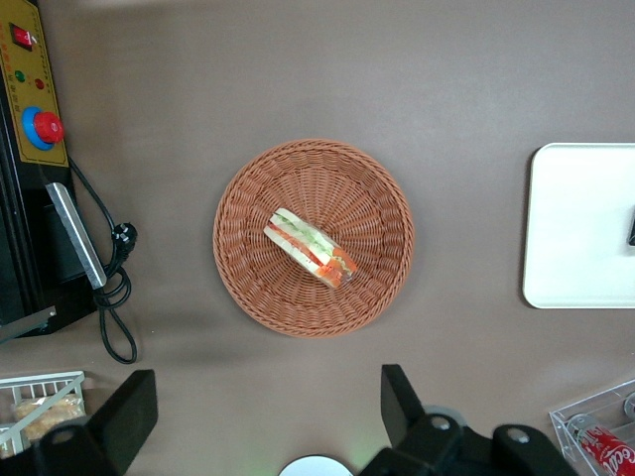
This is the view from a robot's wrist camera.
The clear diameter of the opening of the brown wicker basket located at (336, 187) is 27 cm.
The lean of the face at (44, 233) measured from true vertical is 1 degree.
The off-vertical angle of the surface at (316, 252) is 43 degrees.
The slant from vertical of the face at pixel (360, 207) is 89 degrees.
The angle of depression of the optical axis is 84 degrees.
